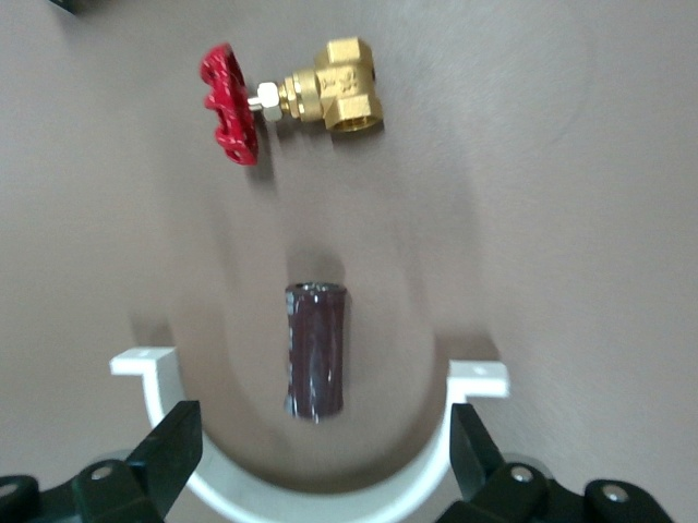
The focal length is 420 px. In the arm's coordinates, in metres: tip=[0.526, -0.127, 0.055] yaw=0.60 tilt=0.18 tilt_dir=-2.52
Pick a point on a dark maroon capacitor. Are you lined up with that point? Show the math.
Dark maroon capacitor: pixel (317, 349)
Going straight down, the gripper lands at: (353, 374)
Error right in the image ≈ -0.013 m
Error up in the image ≈ 0.021 m
Image right, in the arm's axes = (cos(yaw), sin(yaw)) = (cos(0.60), sin(0.60)) = (0.825, 0.565)
Image up, in the arm's axes = (-sin(yaw), cos(yaw)) = (-0.565, 0.825)
Move = error right · image right + error up · image up = -0.013 · (0.825, 0.565) + 0.021 · (-0.565, 0.825) = (-0.023, 0.010) m
Target = tip + move = (0.526, -0.127) + (-0.023, 0.010) = (0.503, -0.117) m
Length of the move = √((-0.023)² + 0.010²) = 0.025 m
Lined up (within 0.02 m)? 0.025 ≥ 0.02, so no
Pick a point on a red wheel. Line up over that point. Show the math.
Red wheel: pixel (228, 102)
Going straight down, the gripper lands at: (353, 374)
Error right in the image ≈ -0.040 m
Error up in the image ≈ 0.129 m
Image right, in the arm's axes = (cos(yaw), sin(yaw)) = (cos(0.60), sin(0.60)) = (0.825, 0.565)
Image up, in the arm's axes = (-sin(yaw), cos(yaw)) = (-0.565, 0.825)
Move = error right · image right + error up · image up = -0.040 · (0.825, 0.565) + 0.129 · (-0.565, 0.825) = (-0.106, 0.084) m
Target = tip + move = (0.526, -0.127) + (-0.106, 0.084) = (0.420, -0.043) m
Length of the move = √((-0.106)² + 0.084²) = 0.135 m
Already lined up (within 0.02 m)? 0.135 ≥ 0.02, so no
